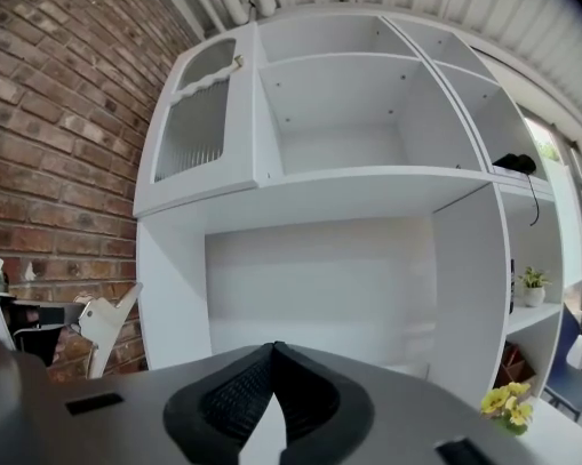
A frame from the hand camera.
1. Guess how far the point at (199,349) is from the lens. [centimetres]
40.4 cm
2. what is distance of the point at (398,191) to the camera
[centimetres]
28.1 cm
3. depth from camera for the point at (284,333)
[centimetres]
51.1 cm
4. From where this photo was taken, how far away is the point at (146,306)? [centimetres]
27.9 cm
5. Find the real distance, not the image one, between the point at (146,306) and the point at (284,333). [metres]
0.414 m
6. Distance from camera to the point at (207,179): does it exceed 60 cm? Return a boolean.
false
